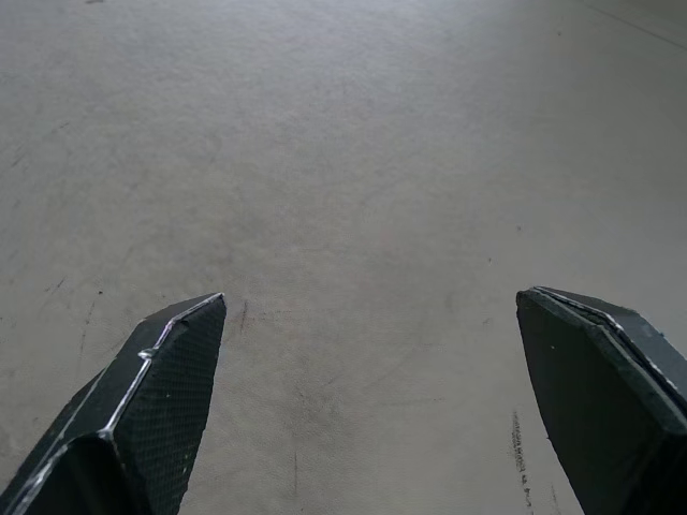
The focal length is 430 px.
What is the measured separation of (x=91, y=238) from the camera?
15.1 centimetres

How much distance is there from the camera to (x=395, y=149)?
0.621 feet

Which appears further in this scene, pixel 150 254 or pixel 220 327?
pixel 150 254

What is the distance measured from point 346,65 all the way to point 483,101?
72 mm

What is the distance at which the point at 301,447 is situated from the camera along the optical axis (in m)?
0.126

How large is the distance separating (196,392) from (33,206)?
0.120 meters

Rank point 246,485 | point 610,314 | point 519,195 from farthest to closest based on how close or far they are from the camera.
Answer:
point 519,195, point 246,485, point 610,314

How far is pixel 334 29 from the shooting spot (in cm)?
22.9

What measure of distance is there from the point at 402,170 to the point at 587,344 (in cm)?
12.5

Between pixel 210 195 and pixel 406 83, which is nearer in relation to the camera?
pixel 210 195

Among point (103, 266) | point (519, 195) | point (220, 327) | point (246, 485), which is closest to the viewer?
point (220, 327)

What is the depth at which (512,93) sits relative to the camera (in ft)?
0.717

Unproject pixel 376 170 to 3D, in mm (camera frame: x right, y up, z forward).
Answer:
(17, 38, 182)

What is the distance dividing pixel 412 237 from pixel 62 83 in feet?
0.556

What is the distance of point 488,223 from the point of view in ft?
0.570

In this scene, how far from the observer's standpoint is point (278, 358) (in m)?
0.138

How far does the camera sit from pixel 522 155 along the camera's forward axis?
7.74 inches

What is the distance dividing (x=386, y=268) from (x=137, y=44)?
0.166 m

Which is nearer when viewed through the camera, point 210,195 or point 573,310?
point 573,310

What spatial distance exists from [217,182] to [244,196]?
1.3 centimetres

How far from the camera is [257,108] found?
7.59 inches

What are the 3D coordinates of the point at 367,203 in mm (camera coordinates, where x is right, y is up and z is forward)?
(12, 22, 173)

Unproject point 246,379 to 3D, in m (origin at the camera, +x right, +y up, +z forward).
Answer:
(-0.029, -0.039, 0.134)
